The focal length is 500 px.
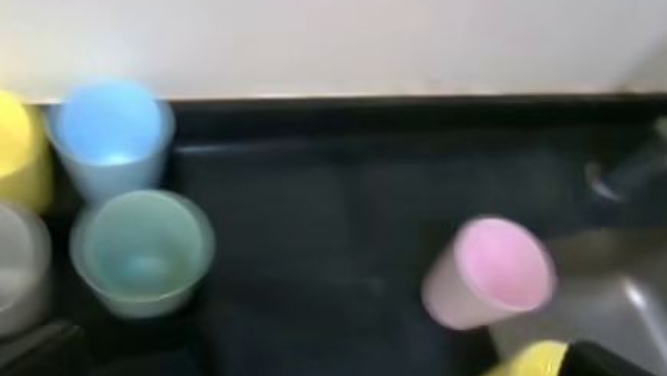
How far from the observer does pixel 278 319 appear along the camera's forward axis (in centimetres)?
38.2

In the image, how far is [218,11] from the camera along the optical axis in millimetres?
343

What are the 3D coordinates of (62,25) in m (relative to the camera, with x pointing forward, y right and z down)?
(0.311, -0.175, -0.105)

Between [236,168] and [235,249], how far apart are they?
0.266 feet

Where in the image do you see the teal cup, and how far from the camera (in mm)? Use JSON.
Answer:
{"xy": [141, 246], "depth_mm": 308}

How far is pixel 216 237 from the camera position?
0.40 metres

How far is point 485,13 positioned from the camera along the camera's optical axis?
0.43 m

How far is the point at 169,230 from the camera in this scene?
12.03 inches

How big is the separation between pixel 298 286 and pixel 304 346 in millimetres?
49

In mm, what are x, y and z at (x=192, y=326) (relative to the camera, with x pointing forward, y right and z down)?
(355, -104, 102)

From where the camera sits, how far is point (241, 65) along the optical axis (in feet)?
1.28

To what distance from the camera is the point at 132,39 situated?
1.109 feet

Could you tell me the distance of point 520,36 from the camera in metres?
0.47

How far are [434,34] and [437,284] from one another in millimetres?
210

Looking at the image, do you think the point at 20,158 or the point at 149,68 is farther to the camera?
the point at 149,68

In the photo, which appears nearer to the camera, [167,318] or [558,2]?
[167,318]

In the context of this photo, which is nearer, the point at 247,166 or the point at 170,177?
the point at 170,177

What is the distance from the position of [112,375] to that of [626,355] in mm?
458
